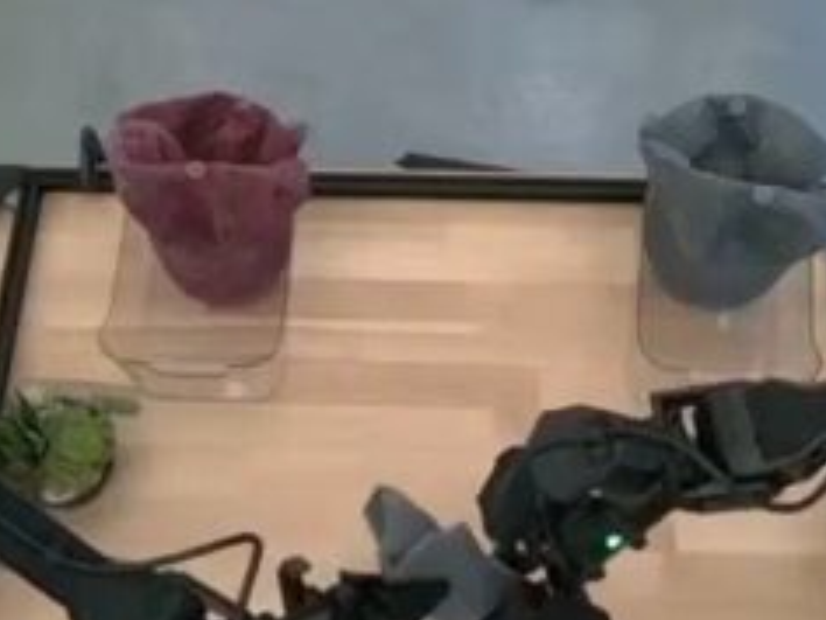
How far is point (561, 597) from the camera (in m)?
0.767
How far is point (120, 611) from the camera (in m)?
0.714
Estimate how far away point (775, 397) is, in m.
0.725
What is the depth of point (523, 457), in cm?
87.2
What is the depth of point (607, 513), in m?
0.778
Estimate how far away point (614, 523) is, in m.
0.779
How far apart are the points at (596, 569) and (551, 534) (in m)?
0.079
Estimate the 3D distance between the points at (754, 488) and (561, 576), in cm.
15.9
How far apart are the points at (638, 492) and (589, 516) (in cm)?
5.4
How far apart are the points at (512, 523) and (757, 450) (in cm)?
16.8
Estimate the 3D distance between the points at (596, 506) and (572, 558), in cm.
4.4
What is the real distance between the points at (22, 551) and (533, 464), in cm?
38.4
